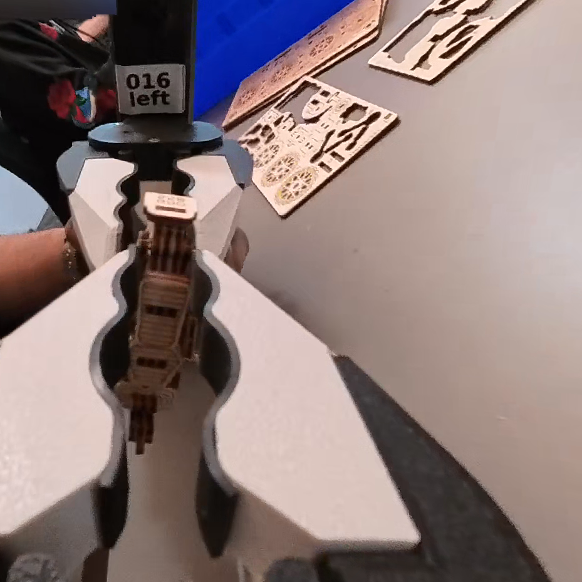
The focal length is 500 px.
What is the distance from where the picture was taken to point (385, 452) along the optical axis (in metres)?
0.080

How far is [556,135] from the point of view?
0.251 meters

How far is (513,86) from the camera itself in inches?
11.44

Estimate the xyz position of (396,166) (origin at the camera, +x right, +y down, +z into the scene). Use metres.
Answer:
(0.052, -0.069, 0.305)

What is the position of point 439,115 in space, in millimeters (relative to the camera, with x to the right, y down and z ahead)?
(75, -97, 311)

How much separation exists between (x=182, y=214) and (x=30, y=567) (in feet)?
0.351

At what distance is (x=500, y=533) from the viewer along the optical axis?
0.073 meters

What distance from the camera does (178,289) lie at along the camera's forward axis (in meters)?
0.142

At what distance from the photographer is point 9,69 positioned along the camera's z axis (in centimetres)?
94.1

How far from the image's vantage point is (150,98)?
0.276 meters

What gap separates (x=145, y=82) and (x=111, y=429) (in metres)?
0.244

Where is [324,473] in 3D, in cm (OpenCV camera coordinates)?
(0.3, 2.6, 7.5)

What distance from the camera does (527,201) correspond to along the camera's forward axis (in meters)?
0.235

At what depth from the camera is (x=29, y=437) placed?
0.068 metres
